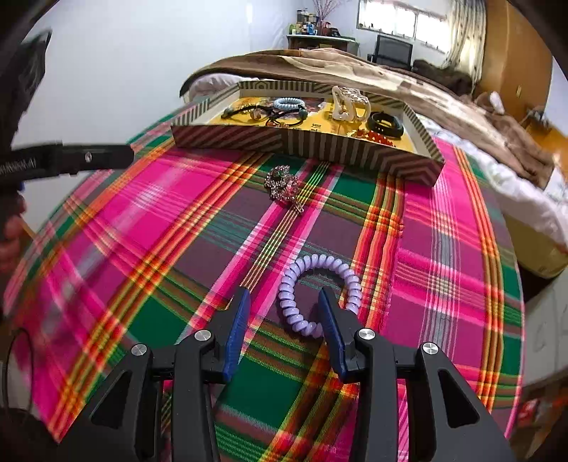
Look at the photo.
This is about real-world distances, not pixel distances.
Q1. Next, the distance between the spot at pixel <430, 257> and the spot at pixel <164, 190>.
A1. about 253mm

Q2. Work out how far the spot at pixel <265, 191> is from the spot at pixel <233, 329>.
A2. about 134mm

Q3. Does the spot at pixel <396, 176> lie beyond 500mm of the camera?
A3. no

